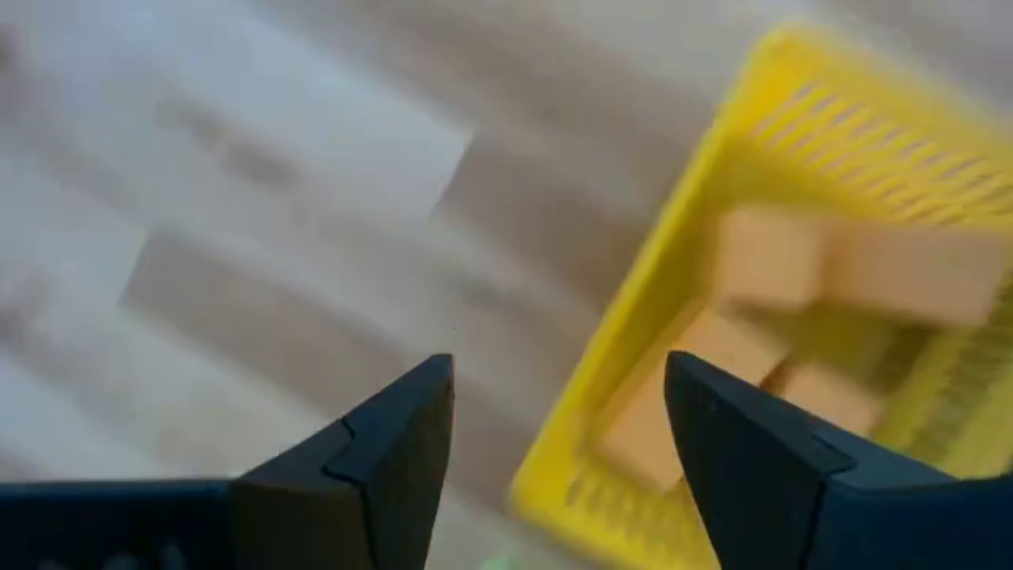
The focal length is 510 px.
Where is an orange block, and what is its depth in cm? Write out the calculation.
Pixel: (771, 238)
Edges: (717, 247), (823, 266)
Size in pixels = sqrt((823 - 717)**2 + (266 - 247)**2) = 108 px
Physical size ~ 3.6 cm
Distance from the camera = focal length * physical size / size in pixels = 510 * 3.6 / 108 = 17.0 cm
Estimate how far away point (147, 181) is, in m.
0.215
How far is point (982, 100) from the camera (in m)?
0.188
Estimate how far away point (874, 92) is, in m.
0.134
